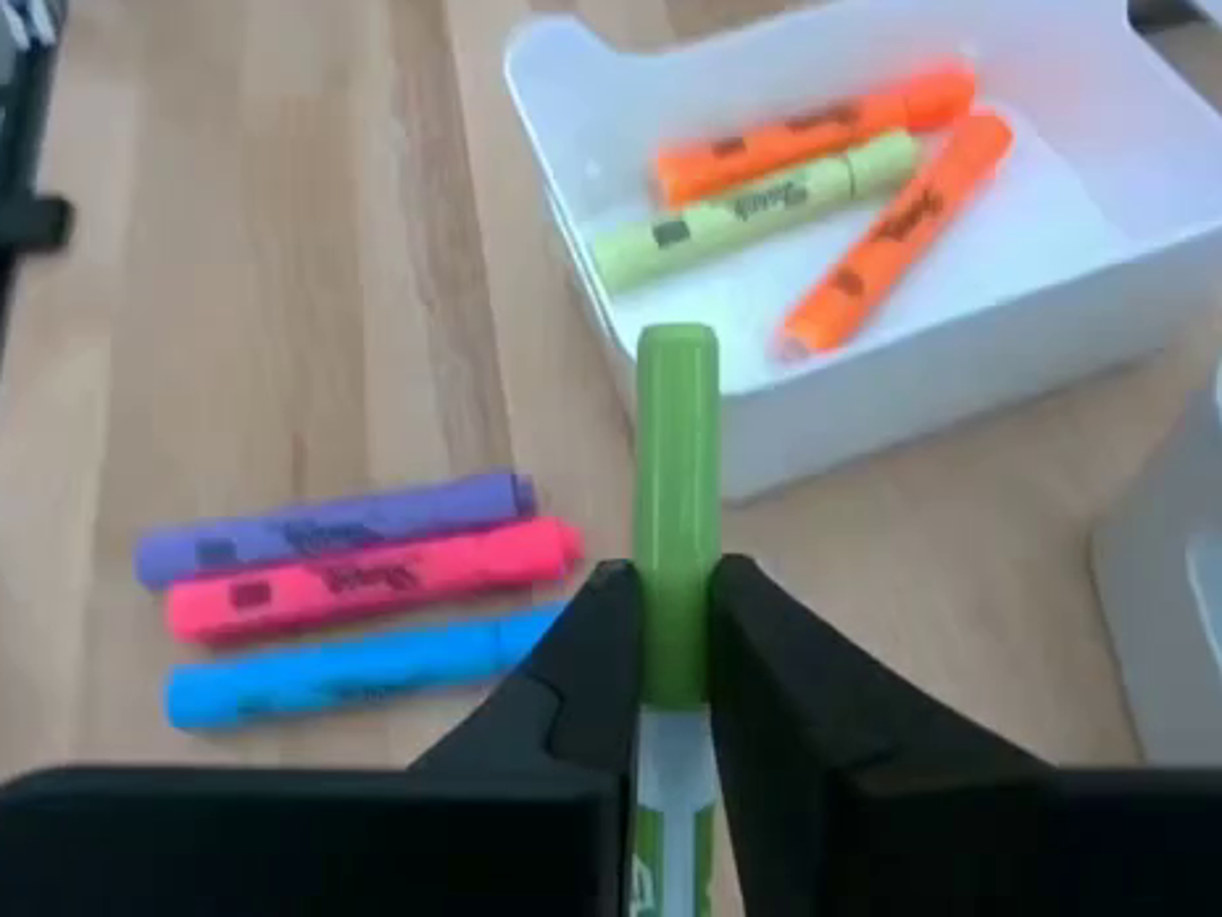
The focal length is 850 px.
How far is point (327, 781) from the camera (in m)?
0.035
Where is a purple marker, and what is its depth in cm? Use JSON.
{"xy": [214, 546], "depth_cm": 25.0}
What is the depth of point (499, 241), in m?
0.313
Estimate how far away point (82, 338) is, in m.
0.314
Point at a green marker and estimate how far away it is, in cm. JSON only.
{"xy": [641, 249], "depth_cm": 27.9}
